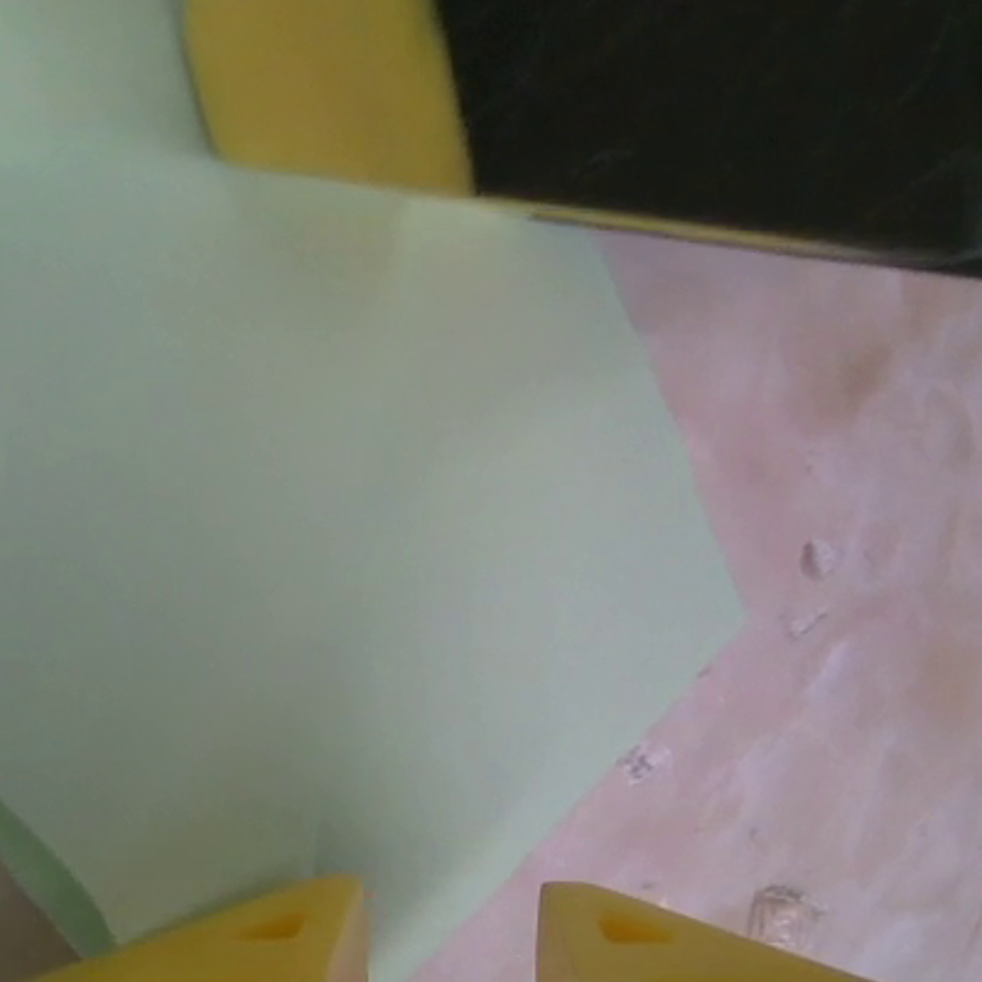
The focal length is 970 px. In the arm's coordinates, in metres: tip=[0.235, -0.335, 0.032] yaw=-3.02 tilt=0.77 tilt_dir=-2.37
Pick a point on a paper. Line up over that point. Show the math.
Paper: at (251, 514)
Going straight down, the gripper lands at: (366, 882)
Offset right in the picture ≈ -0.013 m
Offset up in the picture ≈ 0.040 m
Picture right, in the arm's axes = (cos(yaw), sin(yaw)) = (cos(-3.02), sin(-3.02)) = (-0.993, -0.121)
Picture up, in the arm's axes = (-sin(yaw), cos(yaw)) = (0.121, -0.993)
Move = offset right · picture right + offset up · picture up = -0.013 · (-0.993, -0.121) + 0.040 · (0.121, -0.993) = (0.018, -0.038) m
Target = tip + move = (0.235, -0.335) + (0.018, -0.038) = (0.253, -0.373) m
Distance to move = √(0.018² + (-0.038)²) = 0.042 m
Already lined up (within 0.02 m)? 0.042 ≥ 0.02, so no
